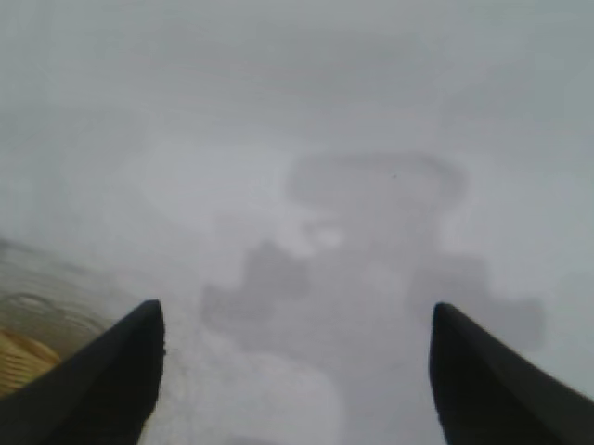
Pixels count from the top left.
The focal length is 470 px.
Measured from the camera, pixel (238,154) is 27.0 cm away.
Seen from the camera, pixel (363,83) lies at a depth of 26.2 cm.
Seen from the camera, pixel (462,205) lies at a depth of 24.8 cm.
The straight-line distance between pixel (462,205) and pixel (363,83) is 8.4 cm.
The distance separating pixel (238,154) and pixel (260,76) is roughly 4.6 cm.
The camera is separated from pixel (260,76) by 27.2 cm.
From where the picture was taken, pixel (117,170) is about 28.2 cm away.
In camera coordinates, pixel (302,375) has a depth of 25.5 cm.
